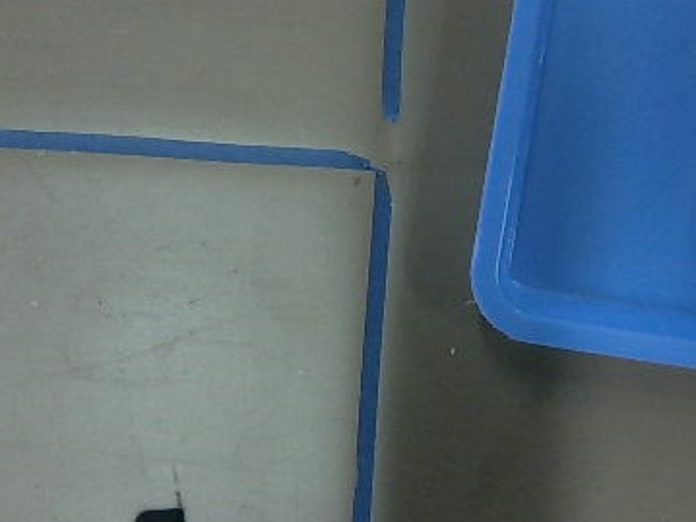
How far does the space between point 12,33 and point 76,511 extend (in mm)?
265

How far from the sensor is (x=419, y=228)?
49.7cm

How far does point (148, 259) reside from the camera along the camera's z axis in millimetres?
502

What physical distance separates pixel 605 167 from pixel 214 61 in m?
0.223

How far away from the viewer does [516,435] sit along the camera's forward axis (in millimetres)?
511

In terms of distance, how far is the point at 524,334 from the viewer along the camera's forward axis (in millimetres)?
474

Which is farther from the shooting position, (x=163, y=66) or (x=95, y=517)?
(x=95, y=517)

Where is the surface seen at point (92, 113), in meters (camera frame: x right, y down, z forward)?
(-0.139, -0.080, 0.492)

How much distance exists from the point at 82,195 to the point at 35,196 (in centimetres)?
2.5

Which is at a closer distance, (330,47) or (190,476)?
(330,47)

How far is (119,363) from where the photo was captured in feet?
1.674

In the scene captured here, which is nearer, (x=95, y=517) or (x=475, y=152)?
(x=475, y=152)

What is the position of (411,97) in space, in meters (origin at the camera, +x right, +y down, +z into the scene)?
(0.035, -0.089, 0.487)

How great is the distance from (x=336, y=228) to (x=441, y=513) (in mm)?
172

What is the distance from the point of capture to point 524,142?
0.484 meters

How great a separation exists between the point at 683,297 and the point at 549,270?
7.7 cm

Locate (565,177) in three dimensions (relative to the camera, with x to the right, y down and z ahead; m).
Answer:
(0.120, -0.046, 0.490)

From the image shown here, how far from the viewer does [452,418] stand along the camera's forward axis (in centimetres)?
51.1

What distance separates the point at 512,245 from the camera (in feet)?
1.615

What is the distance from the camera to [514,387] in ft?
1.665

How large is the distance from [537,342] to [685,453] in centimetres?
11.8
